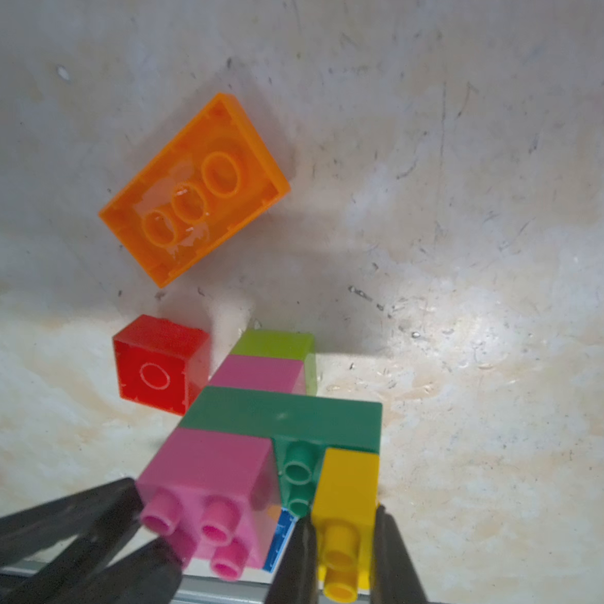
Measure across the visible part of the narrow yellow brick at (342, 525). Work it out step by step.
Physical span: about 1.4 cm
Edge pixels: (313, 523), (373, 528)
Span in pixels = sqrt((373 - 313)^2 + (528 - 523)^2) = 60 px
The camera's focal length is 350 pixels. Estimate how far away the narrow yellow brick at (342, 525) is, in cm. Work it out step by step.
Depth = focal length * physical span / span in pixels = 350 * 1.4 / 60 = 8.2 cm
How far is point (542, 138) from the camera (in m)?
0.11
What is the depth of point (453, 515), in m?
0.20
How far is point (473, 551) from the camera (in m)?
0.21
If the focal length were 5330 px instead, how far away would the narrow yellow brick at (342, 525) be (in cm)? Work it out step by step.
Depth = focal length * physical span / span in pixels = 5330 * 1.4 / 60 = 124.4 cm
